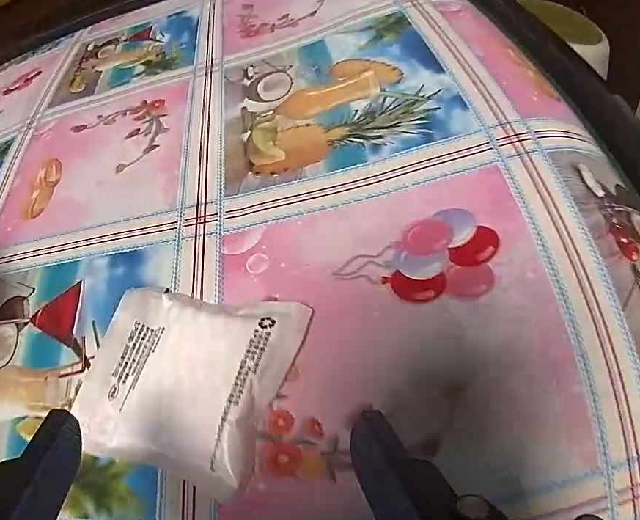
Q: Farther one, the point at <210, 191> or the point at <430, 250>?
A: The point at <210, 191>.
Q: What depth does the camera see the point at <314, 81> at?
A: Somewhere near 9.9 in.
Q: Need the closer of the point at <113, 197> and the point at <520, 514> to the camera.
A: I'd say the point at <520, 514>.
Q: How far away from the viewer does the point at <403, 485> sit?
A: The point at <403, 485> sits about 3.3 in away.
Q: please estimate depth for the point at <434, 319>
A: Estimated at 6.2 in.
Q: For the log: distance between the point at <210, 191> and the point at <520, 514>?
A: Approximately 7.5 in.
